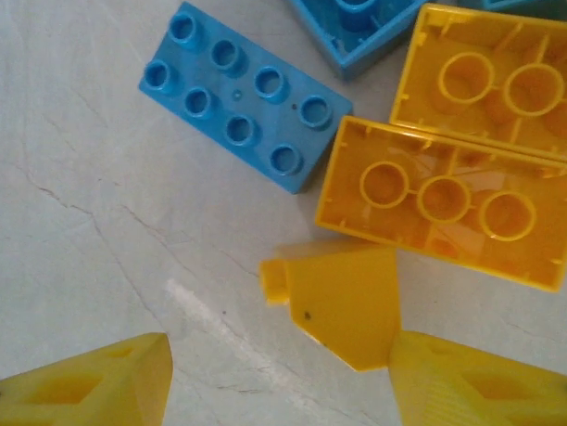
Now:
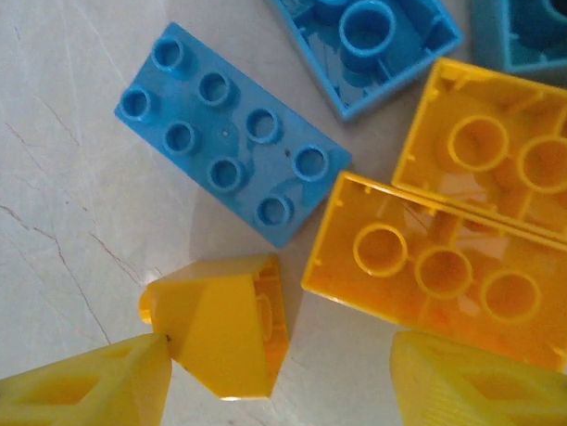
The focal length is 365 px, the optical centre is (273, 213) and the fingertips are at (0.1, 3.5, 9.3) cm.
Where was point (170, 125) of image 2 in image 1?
[189, 92]
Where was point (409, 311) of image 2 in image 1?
[416, 240]
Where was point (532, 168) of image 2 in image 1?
[518, 97]
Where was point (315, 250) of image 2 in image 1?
[325, 189]
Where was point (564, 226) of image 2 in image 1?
[552, 146]
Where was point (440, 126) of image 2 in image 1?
[430, 67]
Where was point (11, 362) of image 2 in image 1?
[60, 331]
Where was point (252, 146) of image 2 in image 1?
[262, 102]
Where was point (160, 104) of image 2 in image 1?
[178, 74]
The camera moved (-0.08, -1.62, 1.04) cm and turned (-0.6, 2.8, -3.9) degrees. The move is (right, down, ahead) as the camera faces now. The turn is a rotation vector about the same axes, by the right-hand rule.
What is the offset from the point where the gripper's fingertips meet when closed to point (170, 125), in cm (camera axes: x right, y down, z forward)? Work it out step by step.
In image 1: (189, 92)
Lens distortion: small
Without the rotation = (189, 92) rotated by (0.6, -2.8, 3.9) degrees = (178, 80)
Shift in y = 80 − 125 = -45 px
Pixels from centre = 80 − 213 = -133 px
Depth = (focal length × move down − pixels from centre × move ahead) ÷ shift = (365 × (-1.62) − (-133) × 1.04) ÷ (-45) = (-591.3 − (-138.32)) ÷ (-45) = -452.98 ÷ (-45) = 10.1 cm
Right of the camera = (x − centre x) × depth ÷ focal length = (170 − 273) × 10.1 ÷ 365 = -2.9 cm
Down from the camera = (y − centre y) × depth ÷ focal length = (125 − 213) × 10.1 ÷ 365 = -2.4 cm
From the fingertips = (right, down, depth) − fingertips = (-2.9, -2.4, 10.1) − (0.1, 3.5, 9.3) = (-3.0, -5.9, 0.8) cm
Between the fingers? no
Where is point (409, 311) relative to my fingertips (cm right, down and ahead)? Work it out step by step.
In image 1: (416, 240)
Lens distortion: small
Without the rotation = (416, 240) rotated by (0.6, -2.8, 3.9) degrees = (394, 245)
Shift in y = 245 − 311 = -66 px
Pixels from centre = 245 − 213 = 32 px
Depth = (focal length × move down − pixels from centre × move ahead) ÷ shift = (365 × (-1.62) − 32 × 1.04) ÷ (-66) = (-591.3 − 33.28) ÷ (-66) = -624.58 ÷ (-66) = 9.5 cm
Right of the camera = (x − centre x) × depth ÷ focal length = (409 − 273) × 9.5 ÷ 365 = 3.5 cm
Down from the camera = (y − centre y) × depth ÷ focal length = (311 − 213) × 9.5 ÷ 365 = 2.6 cm
From the fingertips = (right, down, depth) − fingertips = (3.5, 2.6, 9.5) − (0.1, 3.5, 9.3) = (3.4, -0.9, 0.2) cm
Between the fingers? maybe
